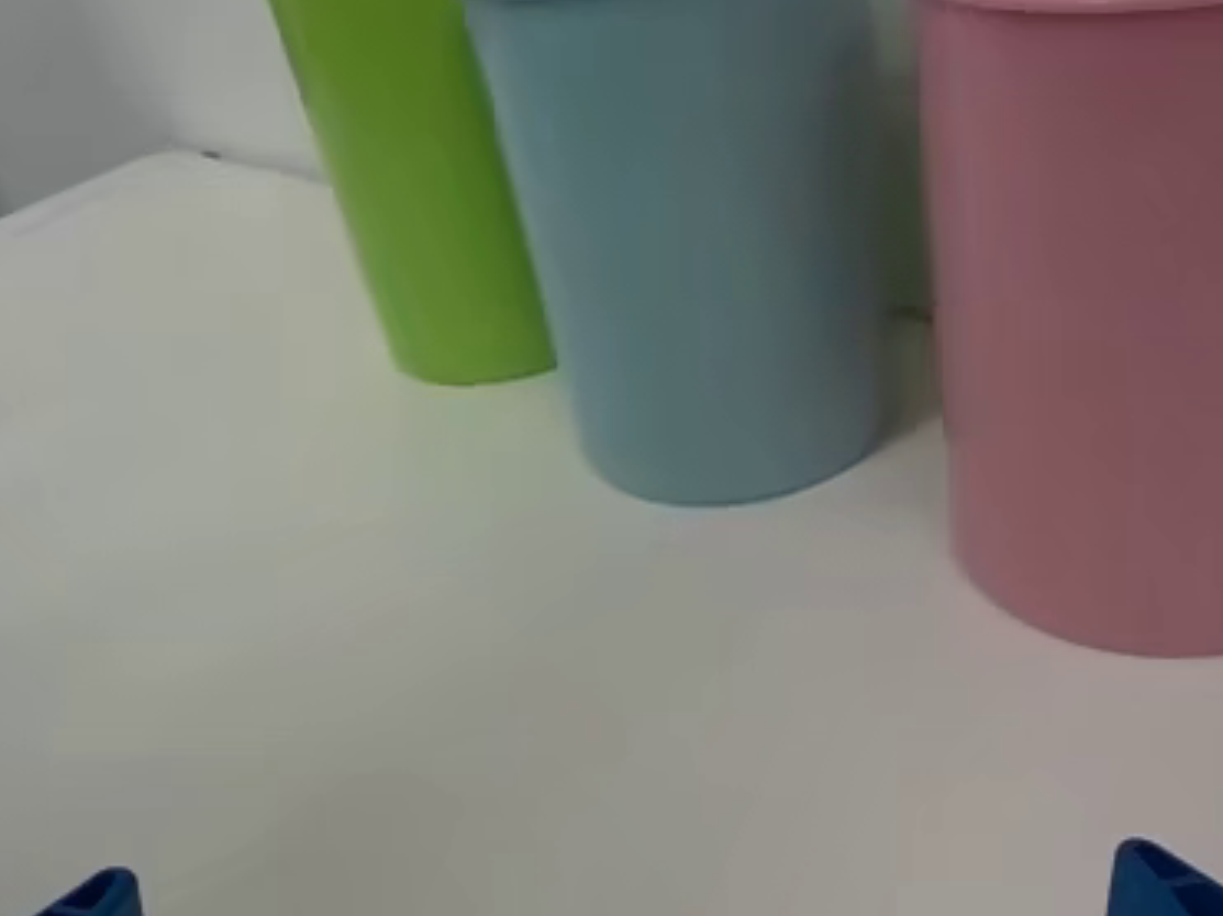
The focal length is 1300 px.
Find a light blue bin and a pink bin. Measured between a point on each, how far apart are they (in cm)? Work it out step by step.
Light blue bin: at (684, 133), depth ≈ 46.5 cm
Pink bin: at (1178, 182), depth ≈ 34.2 cm
Difference across the image ≈ 13.5 cm
Depth difference = 46.5 - 34.2 = 12.3 cm
Total distance = √(difference across the image² + depth difference²) = √(13.5² + 12.3²) = 18.3 cm
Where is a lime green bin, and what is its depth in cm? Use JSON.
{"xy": [387, 80], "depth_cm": 59.5}
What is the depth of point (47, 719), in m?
0.521
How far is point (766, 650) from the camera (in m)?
0.479
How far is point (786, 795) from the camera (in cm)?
41.9
